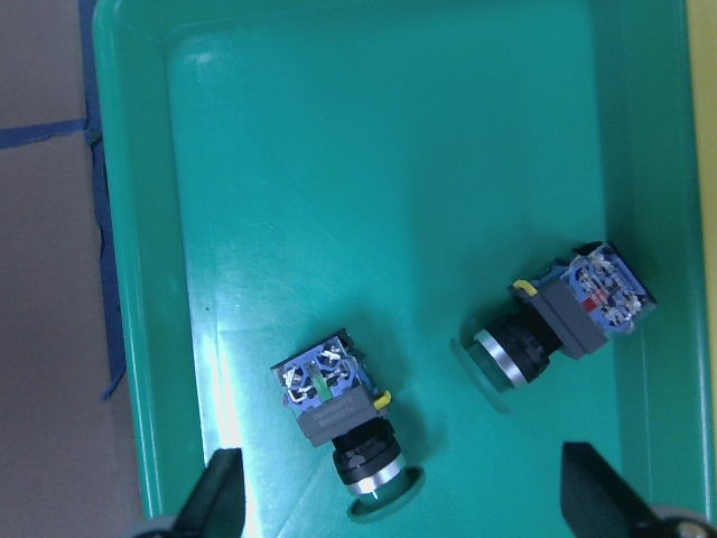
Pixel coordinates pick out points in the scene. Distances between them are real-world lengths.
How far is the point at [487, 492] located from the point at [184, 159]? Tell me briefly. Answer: I get 21.1 centimeters.
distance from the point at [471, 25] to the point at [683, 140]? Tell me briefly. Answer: Approximately 10.0 centimeters.
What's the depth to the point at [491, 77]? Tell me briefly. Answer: That's 23.0 centimeters.
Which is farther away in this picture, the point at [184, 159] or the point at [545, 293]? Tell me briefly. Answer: The farther one is the point at [184, 159].
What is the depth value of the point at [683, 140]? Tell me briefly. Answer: Roughly 20.4 centimeters from the viewpoint.
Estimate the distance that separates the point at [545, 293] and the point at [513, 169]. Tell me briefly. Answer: approx 5.9 centimeters
